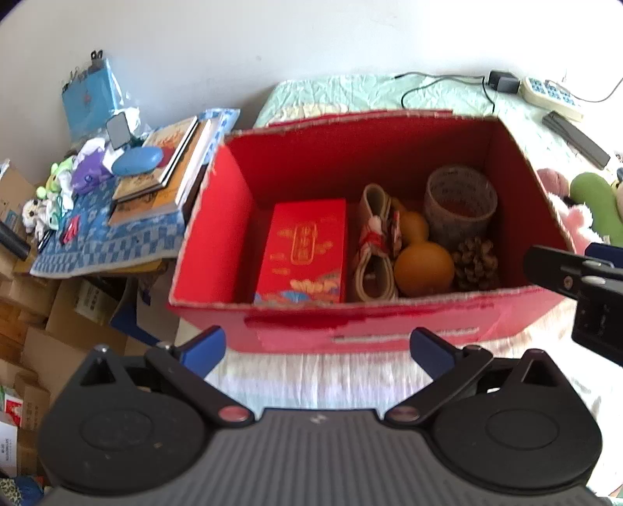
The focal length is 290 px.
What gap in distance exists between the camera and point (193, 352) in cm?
10.4

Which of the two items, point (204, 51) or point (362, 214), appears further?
point (204, 51)

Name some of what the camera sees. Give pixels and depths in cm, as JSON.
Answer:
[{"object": "open red box", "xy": [218, 234], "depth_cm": 26.2}, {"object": "red packet", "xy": [308, 249], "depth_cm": 28.8}]

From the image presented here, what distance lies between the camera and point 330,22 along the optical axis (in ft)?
1.497

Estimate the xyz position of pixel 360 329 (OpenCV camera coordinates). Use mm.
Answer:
(27, 50, 197)

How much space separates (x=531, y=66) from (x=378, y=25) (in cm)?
37.7

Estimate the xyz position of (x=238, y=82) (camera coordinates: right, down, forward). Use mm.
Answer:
(-201, -423, 590)

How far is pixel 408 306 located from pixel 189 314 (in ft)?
0.484

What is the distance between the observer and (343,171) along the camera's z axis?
0.317 m

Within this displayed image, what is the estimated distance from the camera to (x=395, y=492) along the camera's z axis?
0.036 meters

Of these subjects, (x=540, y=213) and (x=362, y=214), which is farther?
(x=362, y=214)

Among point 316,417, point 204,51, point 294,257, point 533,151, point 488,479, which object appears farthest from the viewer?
point 204,51

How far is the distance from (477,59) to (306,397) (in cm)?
71.3

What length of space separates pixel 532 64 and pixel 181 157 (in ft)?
2.650

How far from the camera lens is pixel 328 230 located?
29.4 centimetres

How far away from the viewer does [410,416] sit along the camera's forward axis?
58 mm

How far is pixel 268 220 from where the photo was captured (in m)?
0.370

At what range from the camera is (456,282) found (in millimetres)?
271
